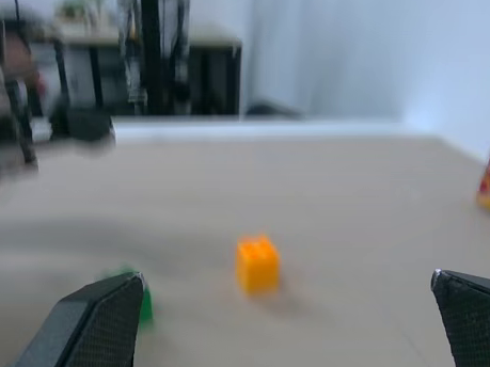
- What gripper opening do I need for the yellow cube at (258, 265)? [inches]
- Around 1.5 inches, I'd say.
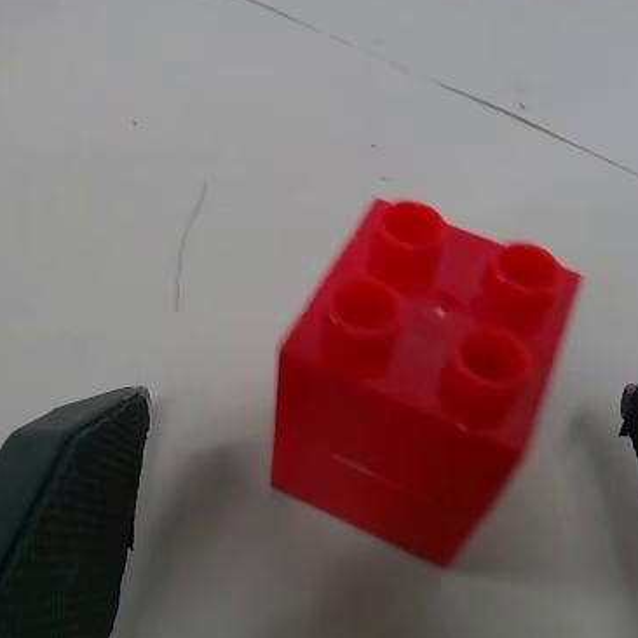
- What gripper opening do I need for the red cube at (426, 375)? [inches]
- Around 1.2 inches, I'd say.
